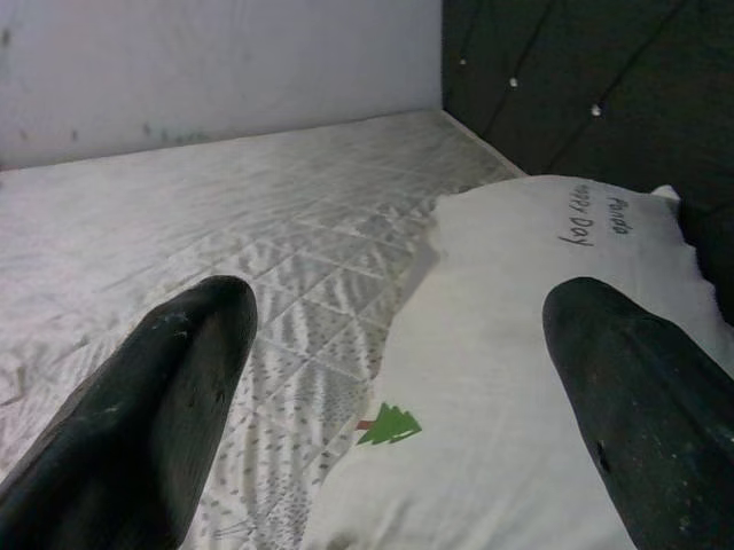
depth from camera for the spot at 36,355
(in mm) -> Looks like 622 millimeters.
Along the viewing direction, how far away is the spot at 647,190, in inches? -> It's 25.5 inches away.
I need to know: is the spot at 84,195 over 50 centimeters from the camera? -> yes
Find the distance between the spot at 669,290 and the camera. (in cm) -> The spot at 669,290 sits about 40.4 centimeters away.
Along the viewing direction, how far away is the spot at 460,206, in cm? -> I'd estimate 61.9 centimeters.
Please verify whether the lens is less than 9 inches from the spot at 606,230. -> no
